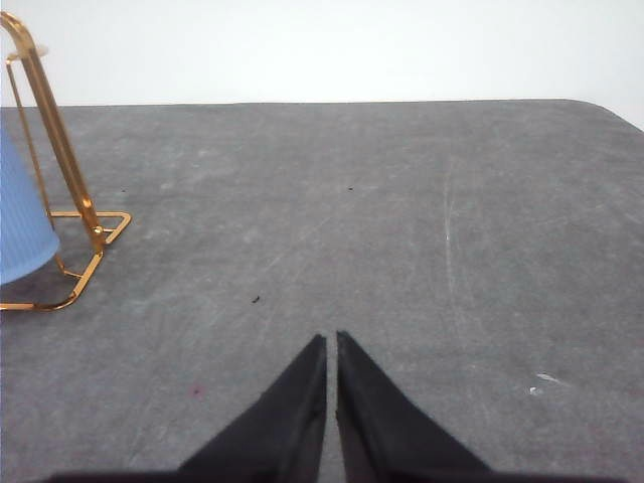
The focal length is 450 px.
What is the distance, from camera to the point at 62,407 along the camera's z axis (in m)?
0.243

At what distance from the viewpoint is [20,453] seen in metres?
0.220

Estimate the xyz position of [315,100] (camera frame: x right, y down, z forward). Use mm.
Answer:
(-23, -211, 684)

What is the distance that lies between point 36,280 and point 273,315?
181 millimetres

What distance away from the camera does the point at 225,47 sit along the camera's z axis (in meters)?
0.644

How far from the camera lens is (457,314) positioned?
0.300m

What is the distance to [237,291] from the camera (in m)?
0.322

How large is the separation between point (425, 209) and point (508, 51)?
367 millimetres

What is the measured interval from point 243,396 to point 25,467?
10.5 cm

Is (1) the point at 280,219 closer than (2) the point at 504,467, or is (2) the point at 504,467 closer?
(2) the point at 504,467

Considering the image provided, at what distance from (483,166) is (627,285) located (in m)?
0.207

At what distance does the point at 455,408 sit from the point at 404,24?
54.5 cm

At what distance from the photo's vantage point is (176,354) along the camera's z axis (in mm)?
274

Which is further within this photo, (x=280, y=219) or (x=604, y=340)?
(x=280, y=219)

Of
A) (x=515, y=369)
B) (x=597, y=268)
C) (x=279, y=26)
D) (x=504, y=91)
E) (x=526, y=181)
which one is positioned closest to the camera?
(x=515, y=369)

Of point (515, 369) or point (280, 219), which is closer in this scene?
point (515, 369)

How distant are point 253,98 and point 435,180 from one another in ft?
1.141

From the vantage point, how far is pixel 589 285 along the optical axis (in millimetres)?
324

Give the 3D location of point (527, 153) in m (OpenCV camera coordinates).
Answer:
(0.224, -0.099, 0.519)

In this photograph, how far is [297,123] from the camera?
0.616 metres

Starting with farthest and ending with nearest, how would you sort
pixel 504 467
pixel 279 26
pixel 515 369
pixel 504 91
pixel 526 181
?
pixel 504 91, pixel 279 26, pixel 526 181, pixel 515 369, pixel 504 467

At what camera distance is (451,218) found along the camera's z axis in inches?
15.82

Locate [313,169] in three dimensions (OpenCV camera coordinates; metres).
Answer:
(-0.019, -0.077, 0.492)
